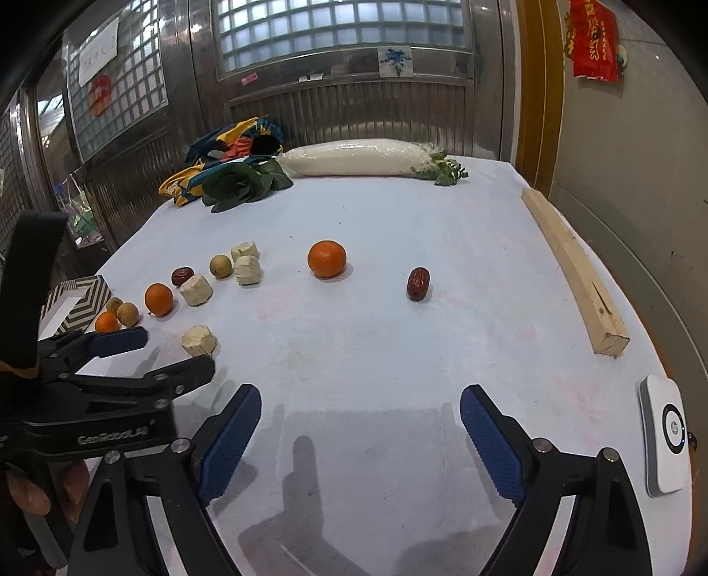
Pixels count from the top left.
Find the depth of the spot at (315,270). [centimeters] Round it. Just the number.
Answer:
24
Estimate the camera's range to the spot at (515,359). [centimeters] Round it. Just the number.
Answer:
17
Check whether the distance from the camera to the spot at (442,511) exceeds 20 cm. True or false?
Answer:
false
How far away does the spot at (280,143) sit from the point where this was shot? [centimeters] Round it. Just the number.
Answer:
55
